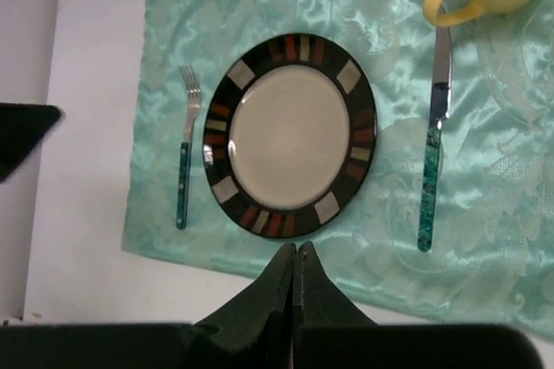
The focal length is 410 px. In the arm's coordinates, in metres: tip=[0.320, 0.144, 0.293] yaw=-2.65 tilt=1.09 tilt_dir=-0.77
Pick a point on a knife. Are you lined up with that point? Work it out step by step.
Knife: at (439, 103)
Where the gripper would land if lowered straight down: (453, 247)
Gap right in the image: about -0.005 m
Gap up in the image: about 0.133 m
Image right, in the arm's axes = (cos(yaw), sin(yaw)) = (cos(-2.65), sin(-2.65)) = (-0.882, -0.472)
Image up, in the arm's axes = (-sin(yaw), cos(yaw)) = (0.472, -0.882)
Move = gap right * image right + gap up * image up = -0.005 * (-0.882, -0.472) + 0.133 * (0.472, -0.882) = (0.067, -0.115) m
Target = tip + move = (0.320, 0.144) + (0.067, -0.115) = (0.387, 0.029) m
Length of the move = sqrt(0.067^2 + (-0.115)^2) = 0.133 m
Lined up (within 0.02 m)? 0.133 >= 0.02, so no
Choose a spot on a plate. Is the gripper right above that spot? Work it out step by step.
Plate: at (288, 145)
Where the gripper would land if lowered straight down: (453, 247)
Gap right in the image: about -0.169 m
Gap up in the image: about 0.114 m
Image right, in the arm's axes = (cos(yaw), sin(yaw)) = (cos(-2.65), sin(-2.65)) = (-0.882, -0.472)
Image up, in the arm's axes = (-sin(yaw), cos(yaw)) = (0.472, -0.882)
Move = gap right * image right + gap up * image up = -0.169 * (-0.882, -0.472) + 0.114 * (0.472, -0.882) = (0.203, -0.021) m
Target = tip + move = (0.320, 0.144) + (0.203, -0.021) = (0.523, 0.123) m
Length of the move = sqrt(0.203^2 + (-0.021)^2) = 0.204 m
Lined up (within 0.02 m)? 0.204 >= 0.02, so no
